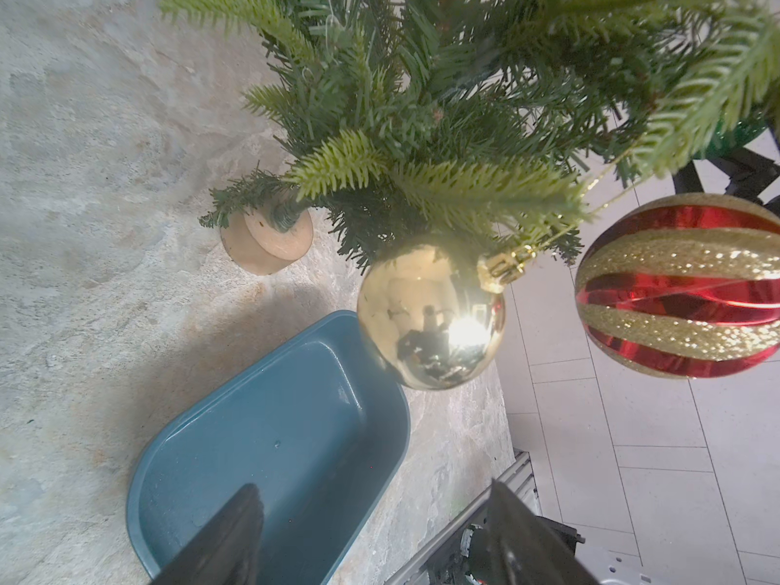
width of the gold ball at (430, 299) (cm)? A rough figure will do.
5
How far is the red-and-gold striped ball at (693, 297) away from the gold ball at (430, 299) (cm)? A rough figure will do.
11
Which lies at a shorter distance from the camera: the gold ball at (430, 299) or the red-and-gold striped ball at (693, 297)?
gold ball
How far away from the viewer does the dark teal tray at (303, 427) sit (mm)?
333
